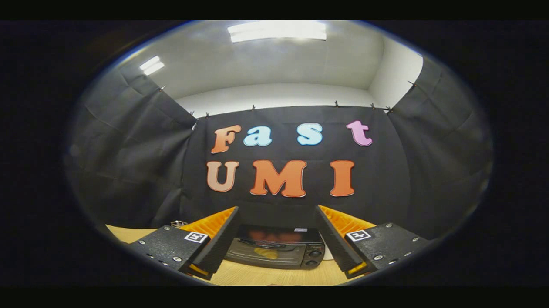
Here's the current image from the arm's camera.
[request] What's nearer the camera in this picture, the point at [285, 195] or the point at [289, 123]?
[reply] the point at [285, 195]
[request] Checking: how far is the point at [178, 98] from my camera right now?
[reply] 93.6 inches
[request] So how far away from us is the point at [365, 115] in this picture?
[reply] 40.1 inches
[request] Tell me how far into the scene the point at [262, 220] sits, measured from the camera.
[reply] 33.5 inches
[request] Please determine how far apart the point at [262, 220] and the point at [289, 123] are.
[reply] 33.0 inches
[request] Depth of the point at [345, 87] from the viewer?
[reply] 86.1 inches
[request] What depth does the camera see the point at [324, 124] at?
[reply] 41.3 inches
